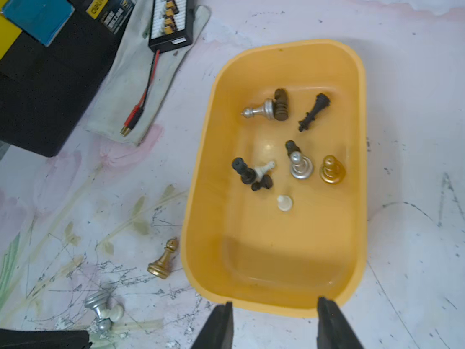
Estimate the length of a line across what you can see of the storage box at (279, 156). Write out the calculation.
Actual span ≈ 24.4 cm
Edge pixels: (270, 313), (286, 43)
Span in pixels = √((286 − 270)² + (313 − 43)²) = 270 px
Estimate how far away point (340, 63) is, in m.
0.300
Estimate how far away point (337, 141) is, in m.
0.315
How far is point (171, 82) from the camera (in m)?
0.432
